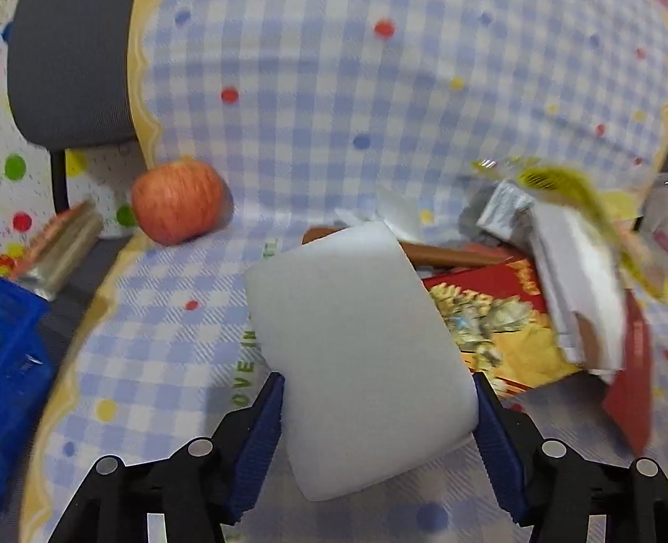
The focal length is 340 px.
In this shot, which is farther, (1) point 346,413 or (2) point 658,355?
(2) point 658,355

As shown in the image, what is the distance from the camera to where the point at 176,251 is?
0.263 metres

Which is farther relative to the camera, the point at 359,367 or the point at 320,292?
the point at 320,292

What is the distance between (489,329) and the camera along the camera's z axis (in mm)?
168

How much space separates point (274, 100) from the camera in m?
0.245

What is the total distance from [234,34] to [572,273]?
11.40 inches

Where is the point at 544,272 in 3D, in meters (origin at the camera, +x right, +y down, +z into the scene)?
(0.124, -0.001, 0.177)

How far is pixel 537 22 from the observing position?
0.677ft

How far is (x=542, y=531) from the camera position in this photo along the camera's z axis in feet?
0.131

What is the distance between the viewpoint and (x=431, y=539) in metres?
0.108

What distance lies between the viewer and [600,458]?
13.2 cm

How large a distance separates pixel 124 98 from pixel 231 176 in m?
0.129

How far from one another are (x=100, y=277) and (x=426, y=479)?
27.4 centimetres

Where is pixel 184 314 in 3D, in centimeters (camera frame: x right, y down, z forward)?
(-9.9, 2.7, 21.1)

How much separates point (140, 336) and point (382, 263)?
0.542 feet

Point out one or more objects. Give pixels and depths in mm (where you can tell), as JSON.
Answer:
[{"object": "checked chair seat", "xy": [161, 388], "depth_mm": 169}, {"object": "torn white carton", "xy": [579, 288], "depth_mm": 166}, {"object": "red apple", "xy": [178, 204], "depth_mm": 243}, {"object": "white foam block", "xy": [362, 355], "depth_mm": 114}, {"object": "metallic roll", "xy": [61, 249]}, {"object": "red-and-gold snack wrapper", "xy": [495, 327], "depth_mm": 168}]

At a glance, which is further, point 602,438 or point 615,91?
point 615,91

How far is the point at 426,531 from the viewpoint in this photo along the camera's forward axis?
111 millimetres
